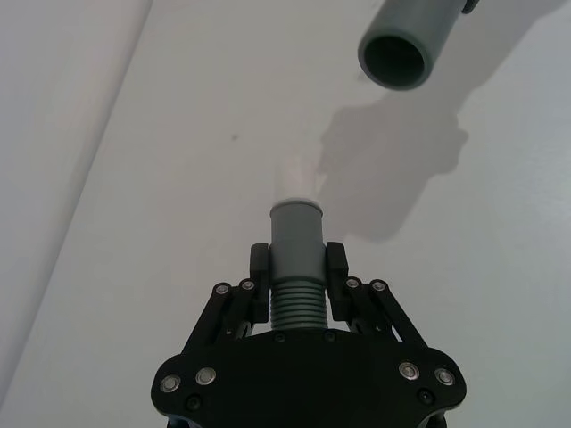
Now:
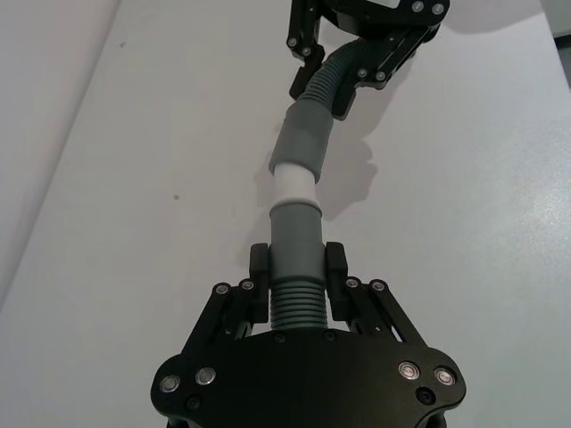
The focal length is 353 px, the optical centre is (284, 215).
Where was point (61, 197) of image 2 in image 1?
[127, 123]
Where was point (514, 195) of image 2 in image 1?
out of view
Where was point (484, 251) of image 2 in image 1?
out of view
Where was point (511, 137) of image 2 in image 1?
out of view
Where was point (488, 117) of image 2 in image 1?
out of view
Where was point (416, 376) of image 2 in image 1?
on the gripper
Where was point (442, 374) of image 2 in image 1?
on the gripper
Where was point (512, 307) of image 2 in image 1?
out of view
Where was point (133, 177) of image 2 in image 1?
[200, 108]
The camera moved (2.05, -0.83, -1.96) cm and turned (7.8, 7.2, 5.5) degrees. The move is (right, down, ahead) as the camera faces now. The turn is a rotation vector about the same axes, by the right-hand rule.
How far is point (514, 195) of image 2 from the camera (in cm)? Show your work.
In image 1: out of view, so can't triangulate
Estimated depth ≈ 25.8 cm
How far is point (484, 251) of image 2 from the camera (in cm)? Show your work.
In image 1: out of view, so can't triangulate
Estimated depth ≈ 23.8 cm
